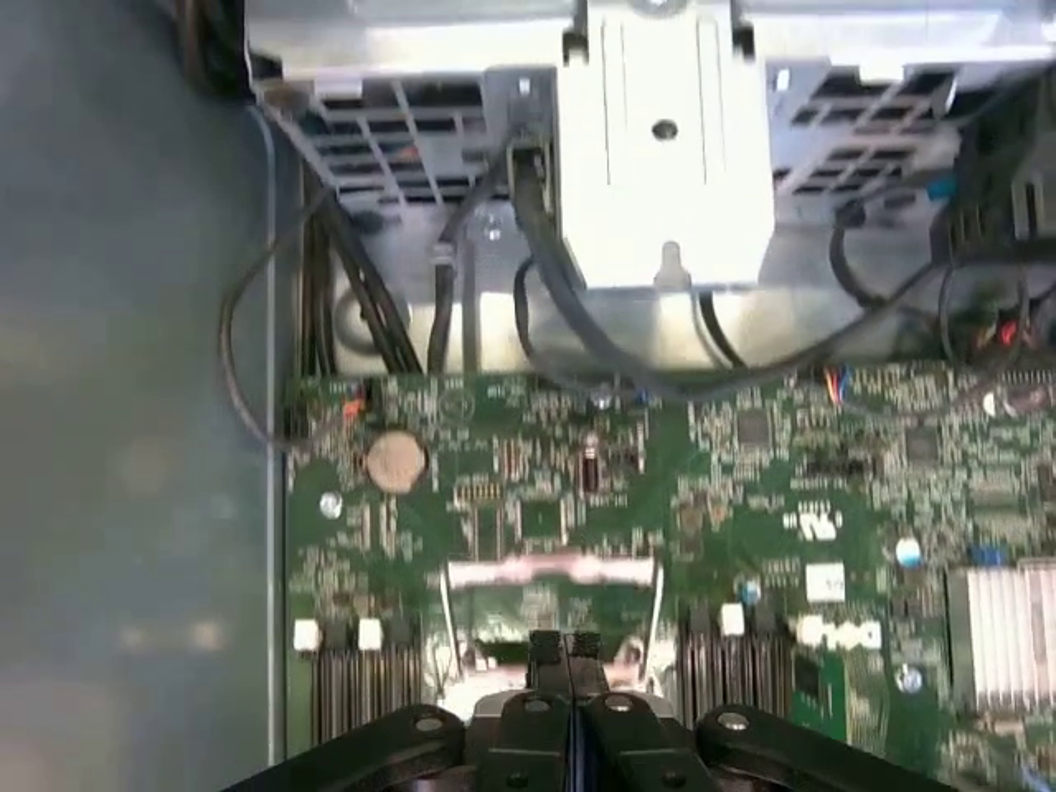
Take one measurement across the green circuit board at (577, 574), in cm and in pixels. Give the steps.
Actual size ≈ 25.0 cm
Edge pixels: (287, 574), (1037, 574)
Size in the image = 1037 - 287 = 750 px
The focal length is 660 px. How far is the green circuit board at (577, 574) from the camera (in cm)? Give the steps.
Distance from the camera = focal length * actual size / size in the image = 660 * 25.0 / 750 = 22.0 cm
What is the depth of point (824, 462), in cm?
22.3
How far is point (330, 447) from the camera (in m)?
0.227
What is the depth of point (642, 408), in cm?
22.6
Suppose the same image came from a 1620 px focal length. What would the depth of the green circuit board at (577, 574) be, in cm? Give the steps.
Distance from the camera = focal length * actual size / size in the image = 1620 * 25.0 / 750 = 54.0 cm
